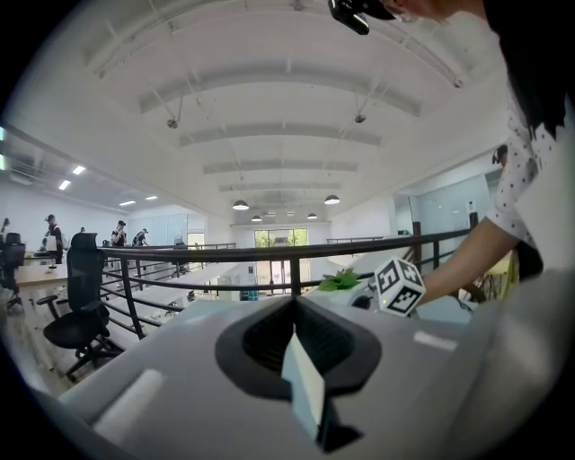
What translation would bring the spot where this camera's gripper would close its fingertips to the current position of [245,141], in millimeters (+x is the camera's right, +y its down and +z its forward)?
(-1320, -2569, 3241)

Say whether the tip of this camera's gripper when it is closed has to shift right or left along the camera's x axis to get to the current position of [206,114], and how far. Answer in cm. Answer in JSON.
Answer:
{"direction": "left", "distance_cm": 192.8}

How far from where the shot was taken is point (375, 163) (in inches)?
160.79

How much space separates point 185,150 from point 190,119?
125.1 centimetres

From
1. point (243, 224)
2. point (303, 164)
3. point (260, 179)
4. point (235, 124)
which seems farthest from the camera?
point (243, 224)

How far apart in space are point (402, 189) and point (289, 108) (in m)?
3.685

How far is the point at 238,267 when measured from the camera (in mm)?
7431

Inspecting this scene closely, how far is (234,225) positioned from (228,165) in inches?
118.74

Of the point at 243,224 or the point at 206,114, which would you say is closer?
the point at 206,114

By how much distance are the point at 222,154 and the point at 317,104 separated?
10.357 feet

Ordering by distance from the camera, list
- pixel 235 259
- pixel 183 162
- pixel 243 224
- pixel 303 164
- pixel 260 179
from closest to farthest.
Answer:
pixel 235 259, pixel 183 162, pixel 303 164, pixel 260 179, pixel 243 224

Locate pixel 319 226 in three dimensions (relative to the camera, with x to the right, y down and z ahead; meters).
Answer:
(1.356, -0.145, 6.601)

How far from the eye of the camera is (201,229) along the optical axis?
534.2cm

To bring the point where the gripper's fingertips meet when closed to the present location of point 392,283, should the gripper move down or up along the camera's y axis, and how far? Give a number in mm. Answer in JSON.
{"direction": "down", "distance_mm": 42}

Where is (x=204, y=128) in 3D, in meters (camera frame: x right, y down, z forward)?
(-2.223, -2.570, 2.620)

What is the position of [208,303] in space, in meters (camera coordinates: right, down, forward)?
(-0.435, 0.386, 0.596)

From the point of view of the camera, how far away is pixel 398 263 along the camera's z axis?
8.41 inches

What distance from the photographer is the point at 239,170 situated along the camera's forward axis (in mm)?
4522

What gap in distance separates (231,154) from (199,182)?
1632mm

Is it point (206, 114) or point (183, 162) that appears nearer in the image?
point (206, 114)

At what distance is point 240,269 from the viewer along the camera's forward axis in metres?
7.427

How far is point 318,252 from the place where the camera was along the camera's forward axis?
77.7 cm

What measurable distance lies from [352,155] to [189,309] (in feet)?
17.888

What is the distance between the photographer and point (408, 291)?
0.175 m

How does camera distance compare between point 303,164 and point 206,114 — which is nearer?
point 206,114

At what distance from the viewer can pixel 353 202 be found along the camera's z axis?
5.515 metres

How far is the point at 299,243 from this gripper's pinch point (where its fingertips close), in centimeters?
644.2
